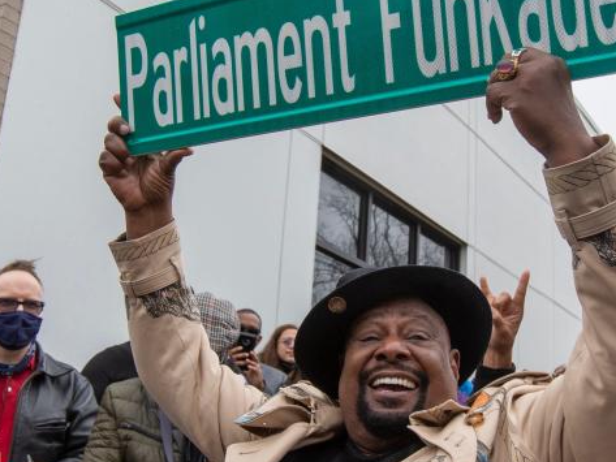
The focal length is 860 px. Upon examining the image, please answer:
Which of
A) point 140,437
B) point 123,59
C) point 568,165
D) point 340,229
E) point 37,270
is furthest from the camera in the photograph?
point 340,229

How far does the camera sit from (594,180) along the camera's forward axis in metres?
1.54

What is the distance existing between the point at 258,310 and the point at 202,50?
4.62 meters

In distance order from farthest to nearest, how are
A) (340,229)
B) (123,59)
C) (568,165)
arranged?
(340,229), (123,59), (568,165)

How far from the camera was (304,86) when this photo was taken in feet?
6.30

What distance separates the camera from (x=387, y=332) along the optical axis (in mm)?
2145

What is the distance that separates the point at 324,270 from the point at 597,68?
653 cm

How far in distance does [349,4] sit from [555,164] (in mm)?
610

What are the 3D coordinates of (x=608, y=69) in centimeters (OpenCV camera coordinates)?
(56, -30, 157)

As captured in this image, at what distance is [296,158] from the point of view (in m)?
7.25

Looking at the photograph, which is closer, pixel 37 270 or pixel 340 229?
pixel 37 270

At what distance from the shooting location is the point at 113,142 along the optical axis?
2183 mm

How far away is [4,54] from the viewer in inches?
197

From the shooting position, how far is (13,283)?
11.3ft

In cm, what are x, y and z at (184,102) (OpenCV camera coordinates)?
(-30, -31, 208)

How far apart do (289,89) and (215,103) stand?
0.67 ft

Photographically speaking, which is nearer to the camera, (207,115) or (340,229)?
(207,115)

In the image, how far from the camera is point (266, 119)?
6.38 ft

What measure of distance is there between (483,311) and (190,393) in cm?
80

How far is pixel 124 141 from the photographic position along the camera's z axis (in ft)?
7.19

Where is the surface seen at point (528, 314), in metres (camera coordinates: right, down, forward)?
(3.06, 1.16, 11.84)

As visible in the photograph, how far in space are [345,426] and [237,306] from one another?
4.32m
